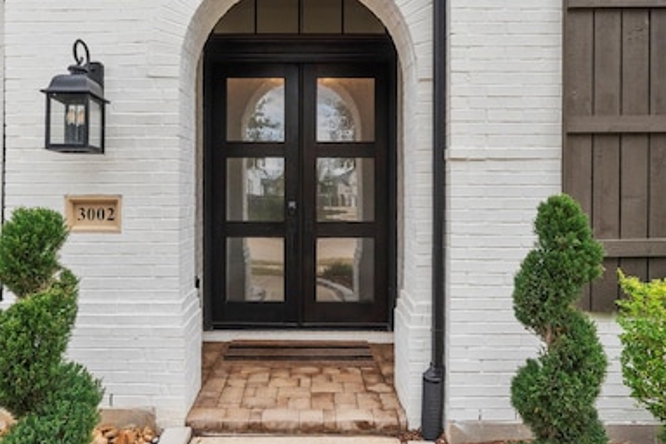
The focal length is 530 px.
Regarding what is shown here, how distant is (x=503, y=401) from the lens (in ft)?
10.4

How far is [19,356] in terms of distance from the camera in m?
2.21

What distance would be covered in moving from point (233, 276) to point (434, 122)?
7.86ft

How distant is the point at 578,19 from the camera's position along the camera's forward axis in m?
2.97

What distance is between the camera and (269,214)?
4.61 metres

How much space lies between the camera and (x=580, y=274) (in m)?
2.30

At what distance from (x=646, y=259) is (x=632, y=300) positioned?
0.29 m

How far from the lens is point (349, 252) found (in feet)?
15.3

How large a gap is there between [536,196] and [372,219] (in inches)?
70.2

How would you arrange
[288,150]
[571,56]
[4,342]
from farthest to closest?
[288,150], [571,56], [4,342]

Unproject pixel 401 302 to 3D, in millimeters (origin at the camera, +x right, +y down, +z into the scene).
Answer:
(441, 519, 3568)

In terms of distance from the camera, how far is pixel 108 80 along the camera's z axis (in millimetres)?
2989

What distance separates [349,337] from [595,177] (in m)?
2.33

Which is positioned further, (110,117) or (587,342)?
(110,117)

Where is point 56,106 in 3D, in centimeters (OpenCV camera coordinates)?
(-162, -67, 293)

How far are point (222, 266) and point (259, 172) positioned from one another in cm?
88

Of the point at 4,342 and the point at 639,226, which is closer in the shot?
the point at 4,342

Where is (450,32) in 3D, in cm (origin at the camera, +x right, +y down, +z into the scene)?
(66, -109, 297)

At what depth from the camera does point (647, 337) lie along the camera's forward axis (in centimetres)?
269

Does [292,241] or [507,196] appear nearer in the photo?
[507,196]

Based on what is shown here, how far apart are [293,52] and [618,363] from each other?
3163 millimetres

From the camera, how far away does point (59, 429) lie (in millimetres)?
2307

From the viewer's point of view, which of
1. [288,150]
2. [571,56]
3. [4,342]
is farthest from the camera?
[288,150]
